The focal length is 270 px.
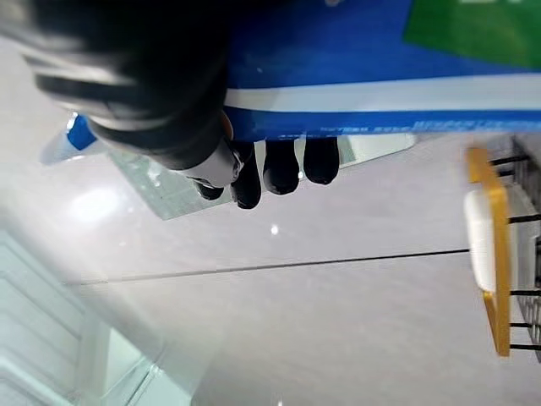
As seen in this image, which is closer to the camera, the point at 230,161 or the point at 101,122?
the point at 101,122

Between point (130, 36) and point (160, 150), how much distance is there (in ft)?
0.09

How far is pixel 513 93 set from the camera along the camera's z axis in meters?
0.07

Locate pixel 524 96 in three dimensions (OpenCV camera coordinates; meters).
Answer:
(0.071, -0.032, 0.070)

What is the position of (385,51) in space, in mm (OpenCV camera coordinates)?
(32, -42, 68)

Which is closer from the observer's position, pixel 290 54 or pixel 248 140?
pixel 290 54

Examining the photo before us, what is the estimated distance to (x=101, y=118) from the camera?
0.06 metres

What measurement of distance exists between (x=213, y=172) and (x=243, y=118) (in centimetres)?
2.1

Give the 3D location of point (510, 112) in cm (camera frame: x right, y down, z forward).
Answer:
(7.0, -2.9, 7.3)

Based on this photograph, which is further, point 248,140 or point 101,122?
point 248,140

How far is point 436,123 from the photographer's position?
81 mm

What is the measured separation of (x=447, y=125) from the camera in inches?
3.18

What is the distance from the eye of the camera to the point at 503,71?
2.68 inches

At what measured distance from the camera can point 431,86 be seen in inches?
2.86

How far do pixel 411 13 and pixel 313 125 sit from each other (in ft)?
0.11

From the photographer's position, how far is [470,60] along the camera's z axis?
0.07 metres

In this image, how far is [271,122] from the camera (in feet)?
0.28

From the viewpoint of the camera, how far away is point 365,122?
0.272 ft

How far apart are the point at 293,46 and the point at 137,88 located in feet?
0.13

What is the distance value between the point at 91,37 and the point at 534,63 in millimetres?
98
